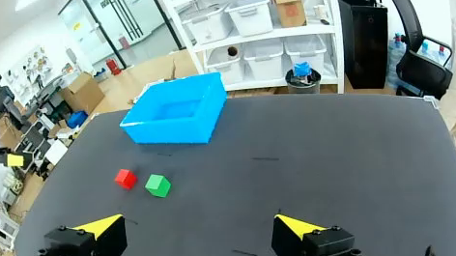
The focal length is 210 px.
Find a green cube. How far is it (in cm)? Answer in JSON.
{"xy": [159, 185], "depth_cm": 35.0}
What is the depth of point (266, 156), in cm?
34.0
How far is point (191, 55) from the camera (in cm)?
153.4
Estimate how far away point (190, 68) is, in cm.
245.5
